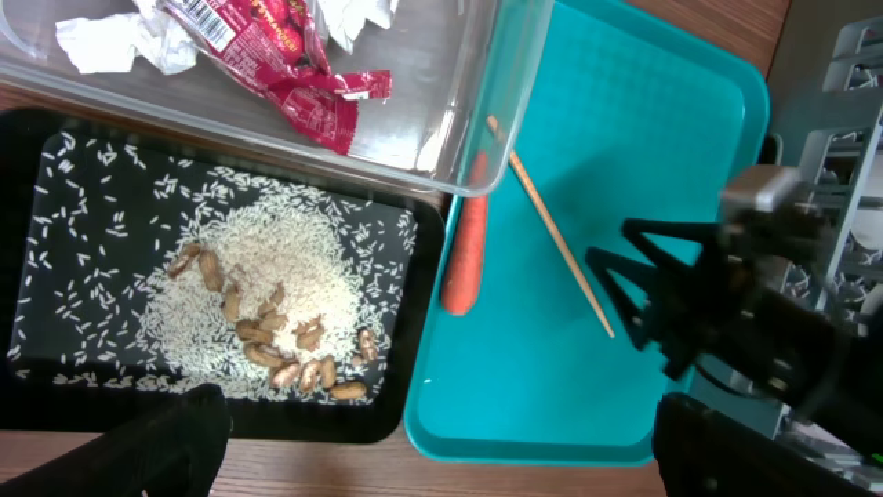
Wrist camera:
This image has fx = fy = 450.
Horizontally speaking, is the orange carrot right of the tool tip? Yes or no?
Yes
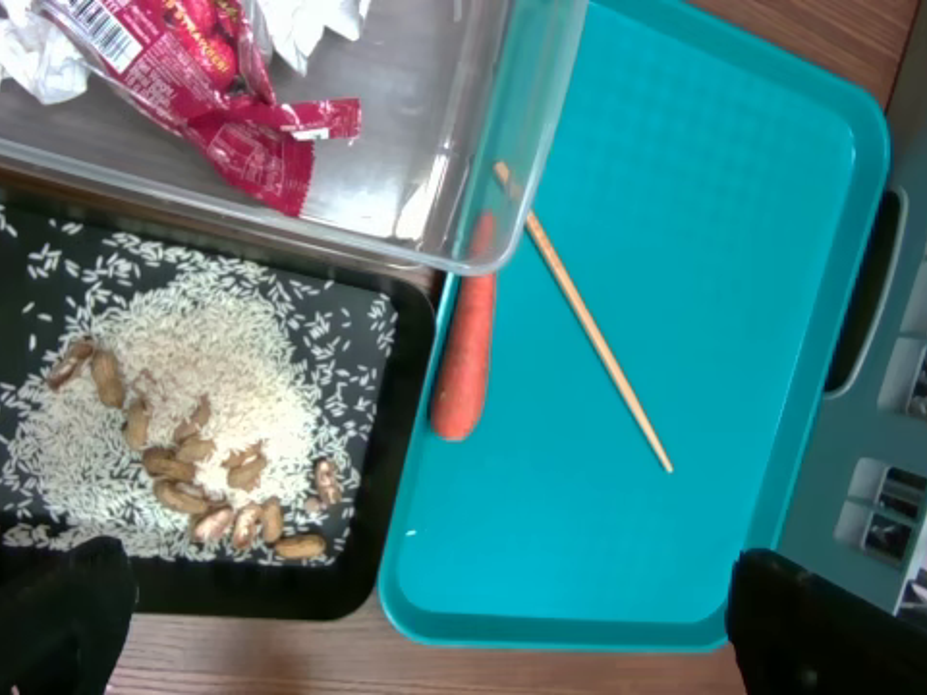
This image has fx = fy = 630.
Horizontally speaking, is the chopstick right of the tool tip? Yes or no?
Yes
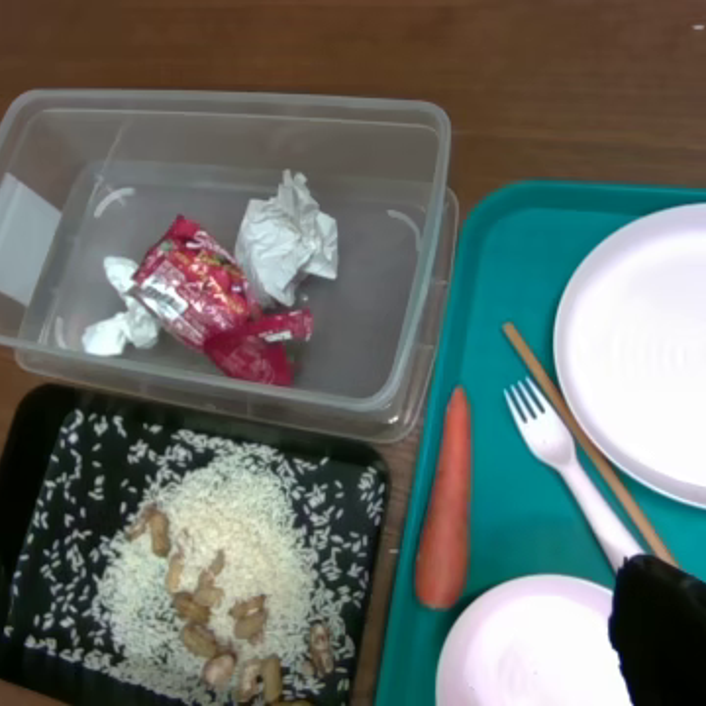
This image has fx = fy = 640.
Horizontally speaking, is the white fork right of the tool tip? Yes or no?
Yes
